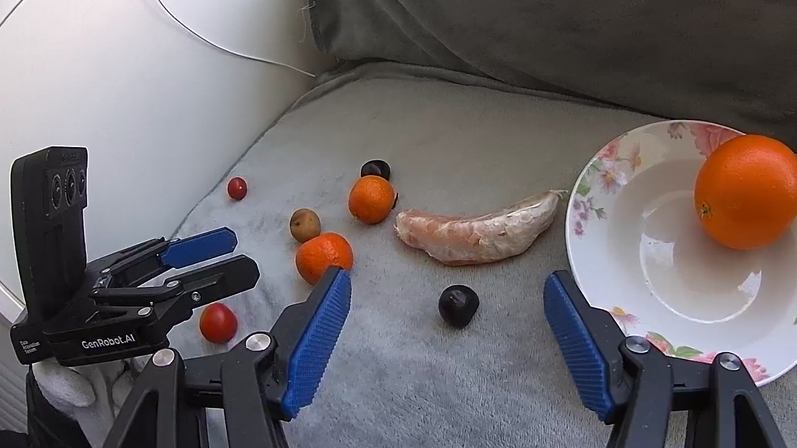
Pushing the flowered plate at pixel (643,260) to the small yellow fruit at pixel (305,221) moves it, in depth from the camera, farther
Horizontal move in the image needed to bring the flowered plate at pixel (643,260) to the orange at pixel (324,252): left.
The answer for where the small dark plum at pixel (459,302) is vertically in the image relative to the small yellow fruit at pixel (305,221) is down.
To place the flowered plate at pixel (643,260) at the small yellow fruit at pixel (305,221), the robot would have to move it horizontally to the left in the image.
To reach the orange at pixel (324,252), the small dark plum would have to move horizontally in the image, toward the left.
